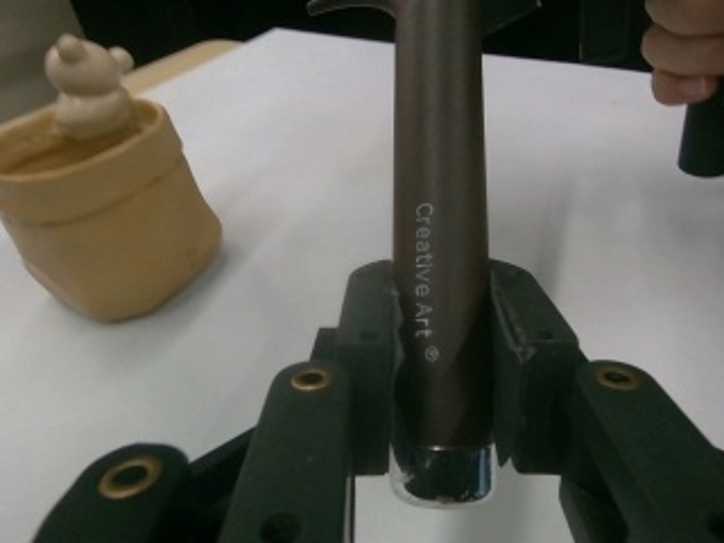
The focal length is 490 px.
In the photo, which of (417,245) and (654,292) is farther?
(654,292)

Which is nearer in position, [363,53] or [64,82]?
[64,82]

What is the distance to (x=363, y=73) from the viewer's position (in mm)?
462

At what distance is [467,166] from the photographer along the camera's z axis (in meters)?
0.081

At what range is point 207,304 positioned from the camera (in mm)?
233

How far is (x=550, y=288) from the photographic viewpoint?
0.769 feet

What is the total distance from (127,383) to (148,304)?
3.8 cm

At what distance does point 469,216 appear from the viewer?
7.9cm

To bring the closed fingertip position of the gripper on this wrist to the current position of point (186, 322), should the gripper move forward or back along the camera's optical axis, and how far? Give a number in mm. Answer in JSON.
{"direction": "forward", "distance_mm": 114}

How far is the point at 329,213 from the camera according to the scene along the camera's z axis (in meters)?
0.288

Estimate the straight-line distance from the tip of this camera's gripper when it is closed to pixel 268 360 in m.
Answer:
0.114

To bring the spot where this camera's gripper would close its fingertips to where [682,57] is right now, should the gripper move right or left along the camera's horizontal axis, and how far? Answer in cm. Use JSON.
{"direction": "right", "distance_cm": 10.4}

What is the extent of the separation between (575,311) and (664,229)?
9.7 cm

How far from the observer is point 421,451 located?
0.077m

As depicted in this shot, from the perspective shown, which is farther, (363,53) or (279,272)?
(363,53)

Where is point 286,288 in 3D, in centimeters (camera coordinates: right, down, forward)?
(-3.6, 0.8, 24.0)

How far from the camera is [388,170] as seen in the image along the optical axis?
1.063ft

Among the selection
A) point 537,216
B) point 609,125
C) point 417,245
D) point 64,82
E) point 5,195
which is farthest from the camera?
point 609,125

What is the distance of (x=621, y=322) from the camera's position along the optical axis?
216mm

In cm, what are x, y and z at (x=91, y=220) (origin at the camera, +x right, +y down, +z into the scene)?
(-10.2, -1.9, 19.0)

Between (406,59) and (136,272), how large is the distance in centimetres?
16.6

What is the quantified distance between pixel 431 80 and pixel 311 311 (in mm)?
157

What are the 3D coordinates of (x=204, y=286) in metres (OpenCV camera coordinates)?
(-0.076, 0.007, 0.243)

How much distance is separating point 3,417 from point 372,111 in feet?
1.021

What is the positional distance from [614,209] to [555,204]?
3.5cm

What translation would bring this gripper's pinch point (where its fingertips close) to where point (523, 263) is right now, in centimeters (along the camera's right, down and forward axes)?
(6.7, -1.1, 13.7)

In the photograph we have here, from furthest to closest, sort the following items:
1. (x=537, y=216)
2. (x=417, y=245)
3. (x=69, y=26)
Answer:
(x=69, y=26) > (x=537, y=216) > (x=417, y=245)
